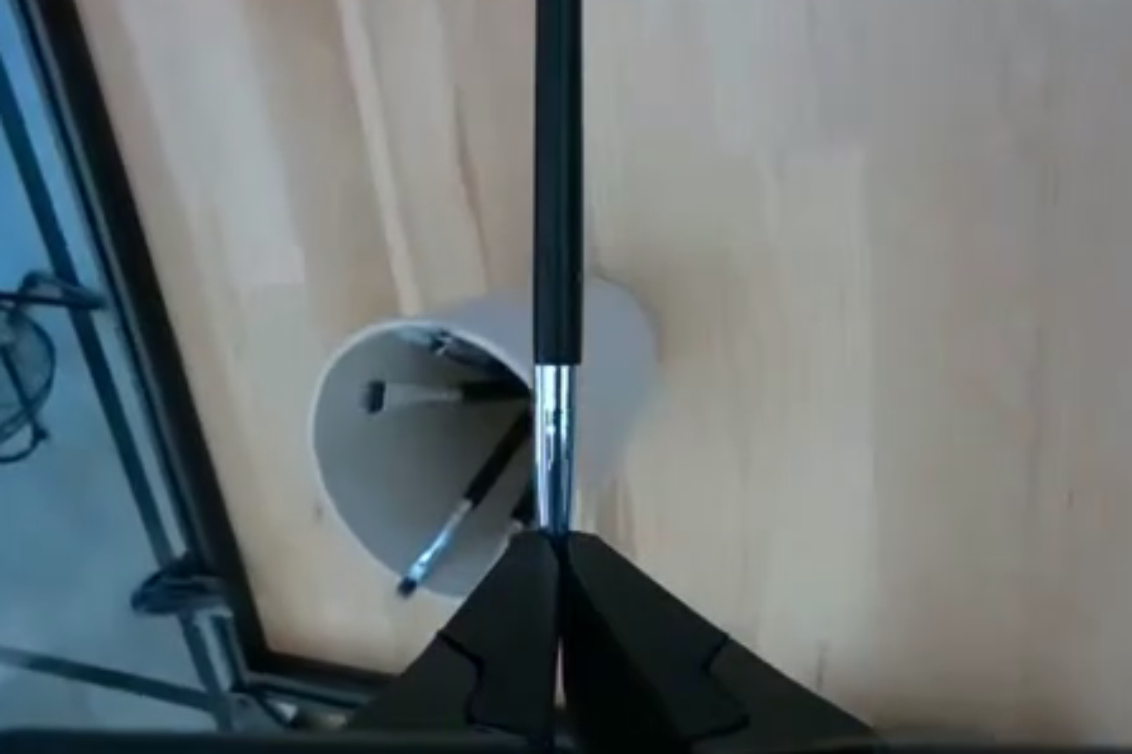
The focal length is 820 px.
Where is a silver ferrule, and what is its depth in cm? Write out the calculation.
Location: (554, 377)
Opposite edges: (554, 366), (554, 534)
Size in the image = 534 - 366 = 168 px
True size: about 2.1 cm
Depth = focal length * true size / size in the image = 820 * 2.1 / 168 = 10.2 cm
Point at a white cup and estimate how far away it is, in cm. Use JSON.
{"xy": [402, 455], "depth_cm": 26.1}
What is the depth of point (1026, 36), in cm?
23.0
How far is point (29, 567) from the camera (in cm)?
228.4
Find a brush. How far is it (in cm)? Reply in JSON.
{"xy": [508, 445], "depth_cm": 26.7}
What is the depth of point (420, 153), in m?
0.331
